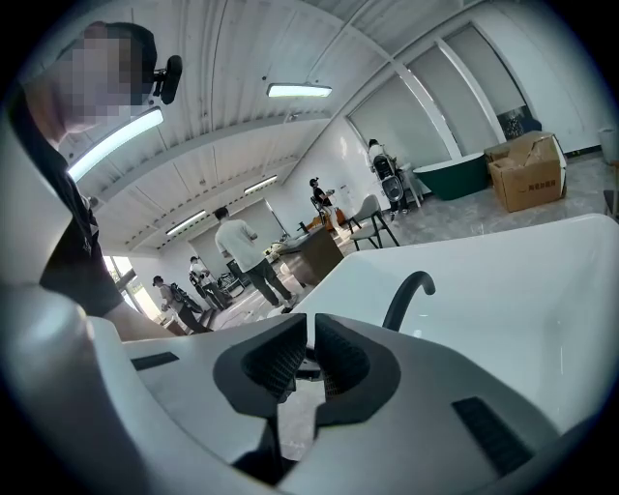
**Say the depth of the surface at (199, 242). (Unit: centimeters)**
423.9 centimeters.

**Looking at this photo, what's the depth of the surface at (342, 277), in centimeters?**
99.0 centimeters.

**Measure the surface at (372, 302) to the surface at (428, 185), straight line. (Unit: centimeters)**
254.9 centimeters.

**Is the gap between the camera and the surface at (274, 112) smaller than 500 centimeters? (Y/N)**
Y.

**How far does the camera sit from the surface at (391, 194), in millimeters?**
2490 millimeters.

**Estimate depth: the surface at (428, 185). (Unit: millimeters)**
2113 millimeters.

